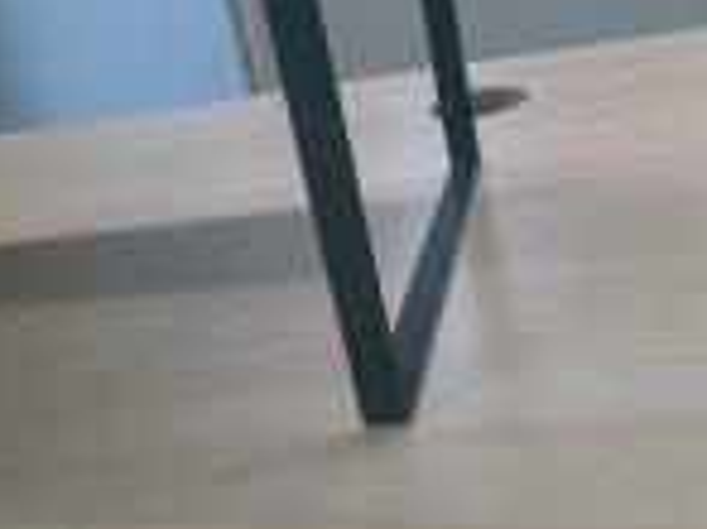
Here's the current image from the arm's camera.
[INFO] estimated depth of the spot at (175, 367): 0.286 meters
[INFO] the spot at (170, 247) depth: 0.385 meters
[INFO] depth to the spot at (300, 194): 0.419 meters
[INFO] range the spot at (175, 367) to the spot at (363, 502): 0.094 meters
